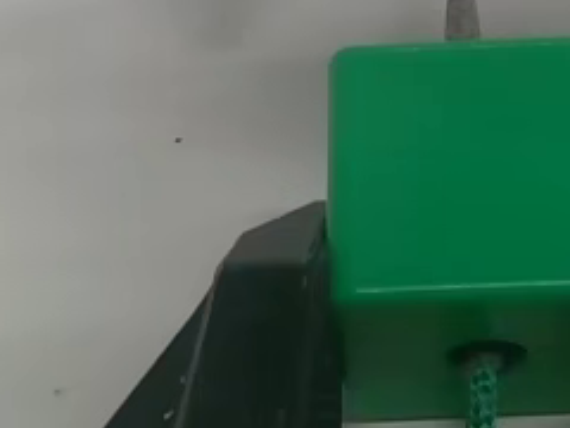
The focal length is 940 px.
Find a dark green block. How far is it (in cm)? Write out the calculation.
Location: (478, 200)
Edges: (481, 38), (496, 413)
Size in the image = √((496 - 481)² + (413 - 38)²) = 375 px
Real size ≈ 3.5 cm
Depth = focal length × real size / size in the image = 940 × 3.5 / 375 = 8.8 cm
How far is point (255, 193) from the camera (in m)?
0.117
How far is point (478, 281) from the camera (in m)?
0.077
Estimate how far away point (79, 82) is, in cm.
13.1
